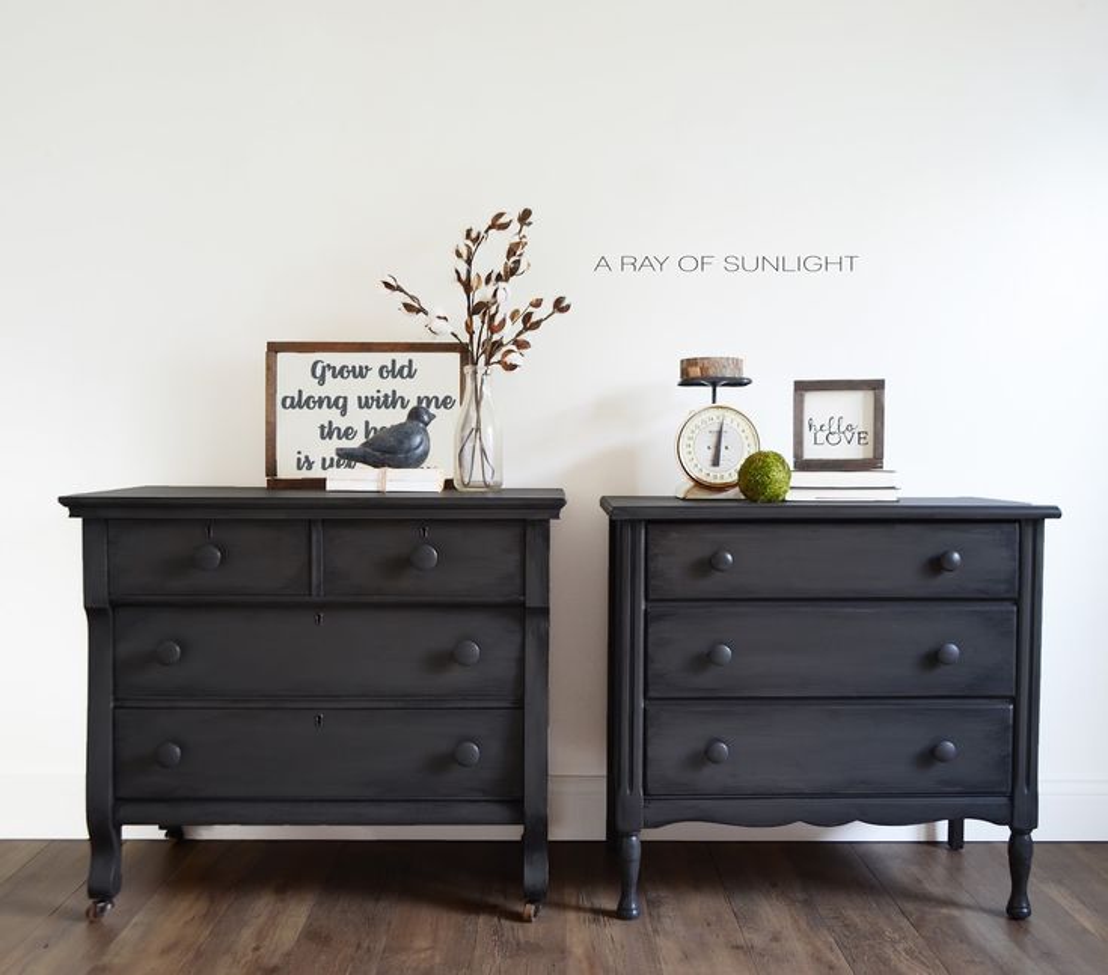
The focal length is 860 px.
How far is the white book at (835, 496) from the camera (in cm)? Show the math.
Edge pixels: (787, 494), (899, 494)
Actual size ≈ 24.6 cm
Size in the image = 899 - 787 = 112 px
Depth = focal length × actual size / size in the image = 860 × 24.6 / 112 = 188.9 cm
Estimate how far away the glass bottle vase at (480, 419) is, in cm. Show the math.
Edge pixels: (478, 365), (477, 489)
Actual size ≈ 28.8 cm
Size in the image = √((478 - 477)² + (489 - 365)²) = 124 px
Depth = focal length × actual size / size in the image = 860 × 28.8 / 124 = 199.7 cm
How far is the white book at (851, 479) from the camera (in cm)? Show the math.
Edge pixels: (792, 479), (897, 479)
Actual size ≈ 23.0 cm
Size in the image = 897 - 792 = 105 px
Depth = focal length × actual size / size in the image = 860 × 23.0 / 105 = 188.4 cm
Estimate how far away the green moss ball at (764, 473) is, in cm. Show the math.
Edge pixels: (737, 476), (792, 476)
Actual size ≈ 11.9 cm
Size in the image = 792 - 737 = 55 px
Depth = focal length × actual size / size in the image = 860 × 11.9 / 55 = 186.1 cm
